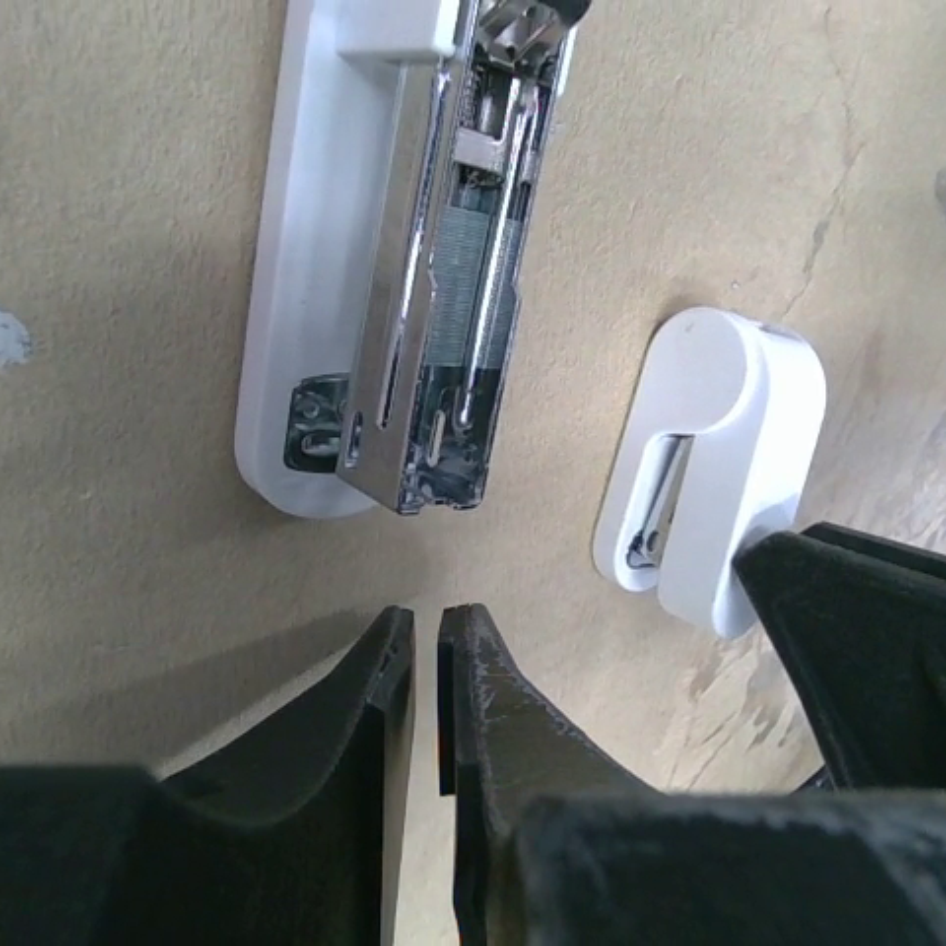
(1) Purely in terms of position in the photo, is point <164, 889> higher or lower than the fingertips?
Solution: Lower
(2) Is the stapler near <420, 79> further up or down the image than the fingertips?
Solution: Up
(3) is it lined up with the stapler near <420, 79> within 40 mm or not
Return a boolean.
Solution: False
